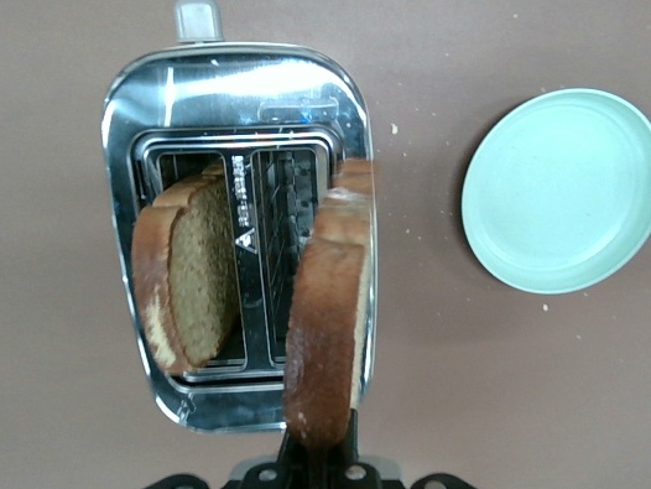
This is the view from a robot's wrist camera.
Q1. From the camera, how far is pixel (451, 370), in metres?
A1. 0.527 m

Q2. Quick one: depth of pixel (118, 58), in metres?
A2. 0.425 m

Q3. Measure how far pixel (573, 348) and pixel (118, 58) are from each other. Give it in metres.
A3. 0.544 m

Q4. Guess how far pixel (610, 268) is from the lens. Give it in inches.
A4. 18.4 in

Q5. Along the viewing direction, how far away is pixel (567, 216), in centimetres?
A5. 46.6 cm

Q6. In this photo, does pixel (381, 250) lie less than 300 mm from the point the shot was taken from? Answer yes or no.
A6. no

